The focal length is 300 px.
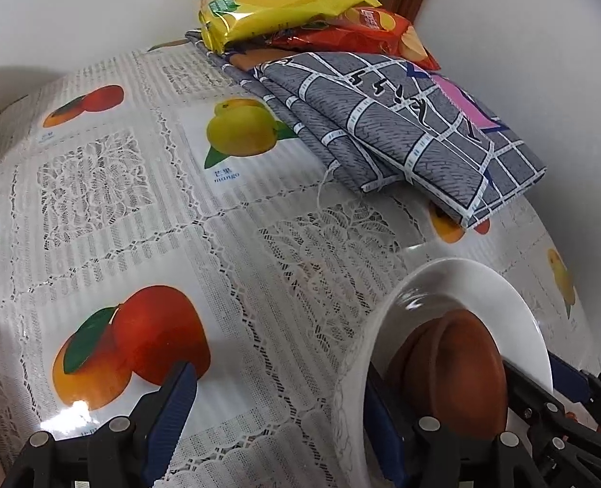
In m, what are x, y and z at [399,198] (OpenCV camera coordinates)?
(0.069, -0.033, 0.196)

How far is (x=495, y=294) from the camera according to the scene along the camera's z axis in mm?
119

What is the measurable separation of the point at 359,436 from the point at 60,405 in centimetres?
13.7

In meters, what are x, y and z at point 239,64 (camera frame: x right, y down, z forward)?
(-0.054, -0.180, 0.248)

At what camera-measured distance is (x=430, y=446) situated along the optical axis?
5.9cm

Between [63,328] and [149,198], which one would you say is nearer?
[63,328]

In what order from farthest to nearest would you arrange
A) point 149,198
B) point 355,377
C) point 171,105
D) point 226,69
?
1. point 226,69
2. point 171,105
3. point 149,198
4. point 355,377

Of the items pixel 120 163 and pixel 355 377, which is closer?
pixel 355 377

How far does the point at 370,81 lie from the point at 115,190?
0.692 ft

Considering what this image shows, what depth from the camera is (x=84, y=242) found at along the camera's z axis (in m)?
0.136

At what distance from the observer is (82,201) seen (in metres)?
0.148

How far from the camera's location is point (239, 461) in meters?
0.103

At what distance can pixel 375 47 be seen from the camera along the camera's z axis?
28.0 centimetres

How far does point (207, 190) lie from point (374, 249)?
107 millimetres

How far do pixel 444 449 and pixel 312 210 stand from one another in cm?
14.6

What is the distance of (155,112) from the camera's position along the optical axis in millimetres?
202

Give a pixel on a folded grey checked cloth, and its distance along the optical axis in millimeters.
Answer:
[399, 126], 158 millimeters

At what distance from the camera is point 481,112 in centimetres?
26.8
